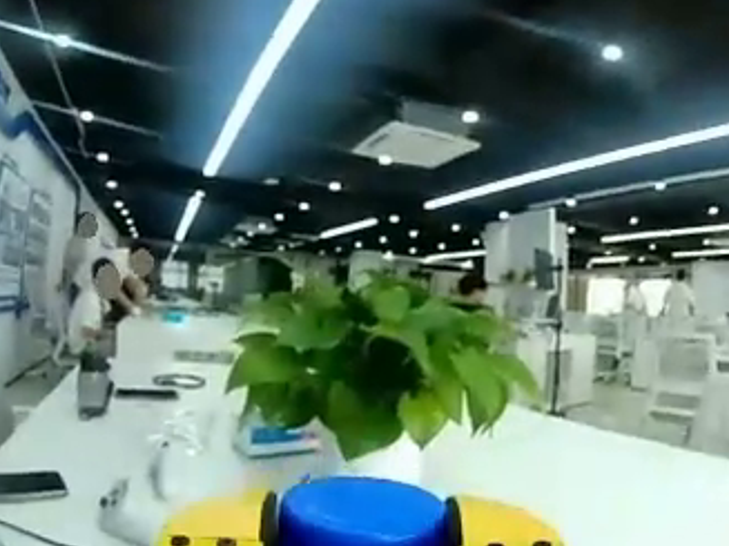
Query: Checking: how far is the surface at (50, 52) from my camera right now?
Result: 2.95 m
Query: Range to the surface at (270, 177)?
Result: 5.33 m
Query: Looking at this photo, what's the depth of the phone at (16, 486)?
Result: 0.43 m
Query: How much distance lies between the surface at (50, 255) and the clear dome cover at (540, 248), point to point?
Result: not visible
